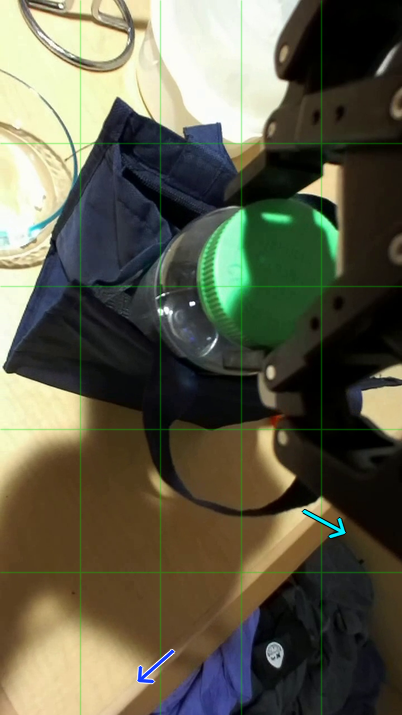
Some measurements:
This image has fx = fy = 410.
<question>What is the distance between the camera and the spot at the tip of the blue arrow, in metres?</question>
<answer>0.419 meters.</answer>
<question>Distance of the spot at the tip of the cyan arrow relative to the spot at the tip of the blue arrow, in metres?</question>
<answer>0.547 meters.</answer>
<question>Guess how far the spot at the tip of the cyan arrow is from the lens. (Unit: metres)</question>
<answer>0.836 meters.</answer>
